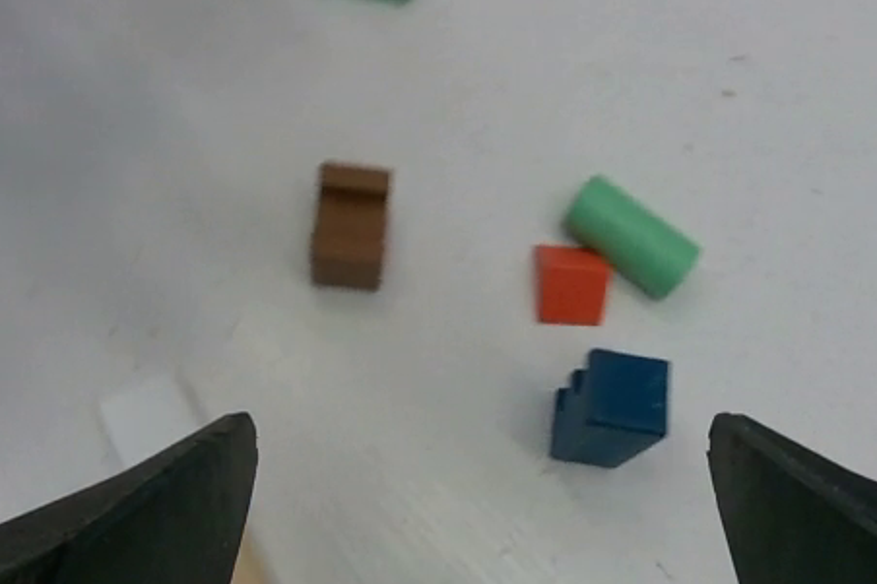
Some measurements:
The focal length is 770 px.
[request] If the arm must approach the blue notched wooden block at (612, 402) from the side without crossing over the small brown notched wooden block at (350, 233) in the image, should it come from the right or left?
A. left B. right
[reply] B. right
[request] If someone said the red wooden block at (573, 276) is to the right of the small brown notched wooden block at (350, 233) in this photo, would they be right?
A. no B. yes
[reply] B. yes
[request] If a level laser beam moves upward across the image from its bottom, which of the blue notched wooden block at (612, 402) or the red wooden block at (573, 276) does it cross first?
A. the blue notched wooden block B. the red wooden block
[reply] A. the blue notched wooden block
